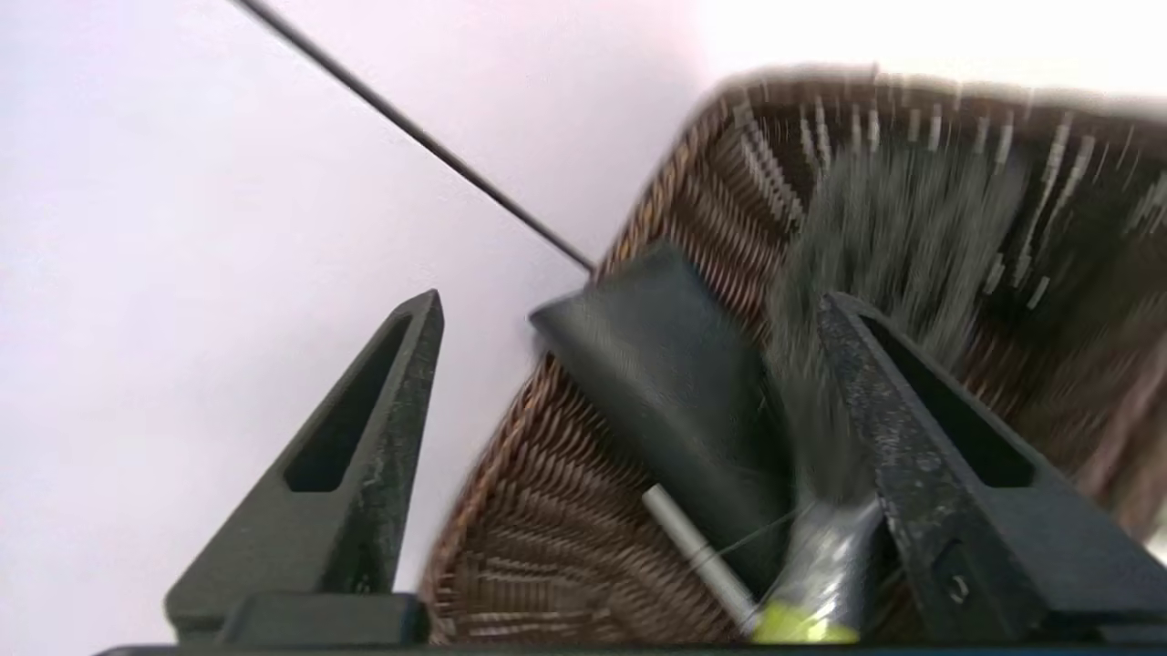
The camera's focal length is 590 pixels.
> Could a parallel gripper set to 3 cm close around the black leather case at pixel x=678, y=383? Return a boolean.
false
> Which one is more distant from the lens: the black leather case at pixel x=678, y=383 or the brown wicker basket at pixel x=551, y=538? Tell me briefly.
The brown wicker basket, I'd say.
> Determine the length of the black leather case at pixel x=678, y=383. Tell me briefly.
Somewhere around 11.3 cm.
